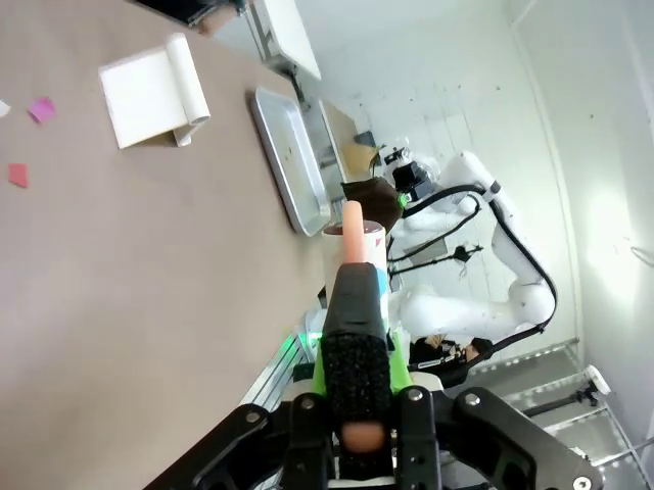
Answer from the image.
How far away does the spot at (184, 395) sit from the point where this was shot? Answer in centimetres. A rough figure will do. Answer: 38 cm
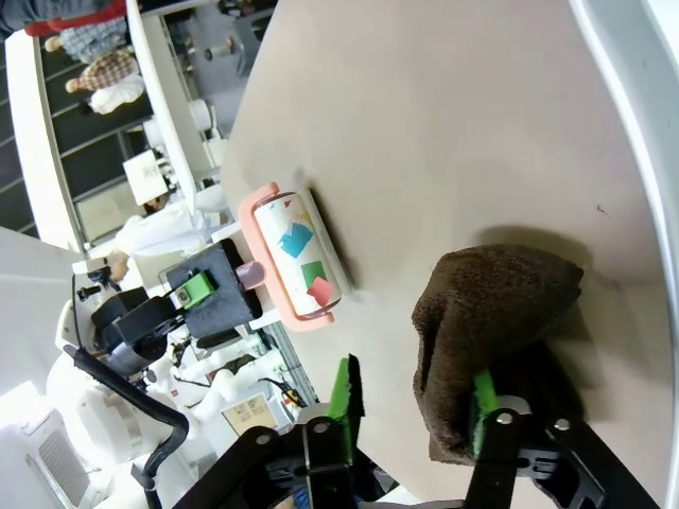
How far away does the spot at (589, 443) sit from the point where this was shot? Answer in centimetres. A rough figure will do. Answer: 8 cm
